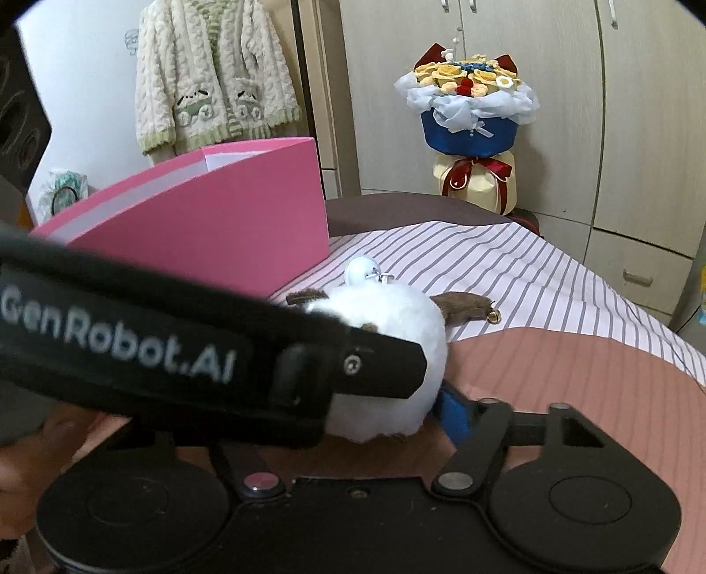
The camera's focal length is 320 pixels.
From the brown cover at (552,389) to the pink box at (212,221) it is 22.7 cm.
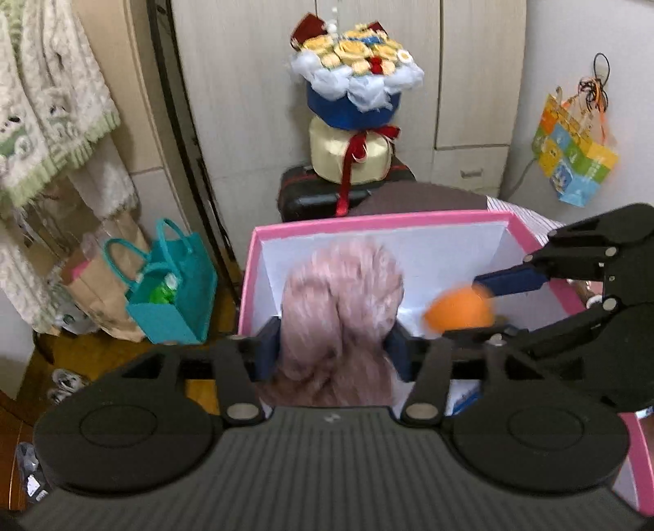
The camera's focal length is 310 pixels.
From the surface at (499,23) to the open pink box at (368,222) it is 94.0 cm.
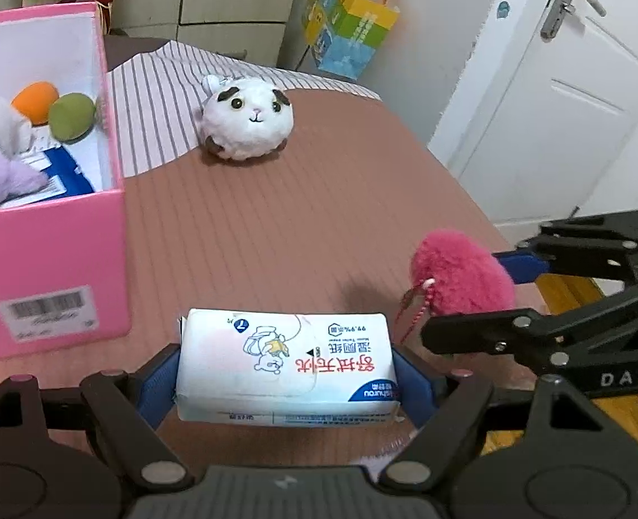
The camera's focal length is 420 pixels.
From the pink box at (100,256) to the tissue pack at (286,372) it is 9.4 cm.
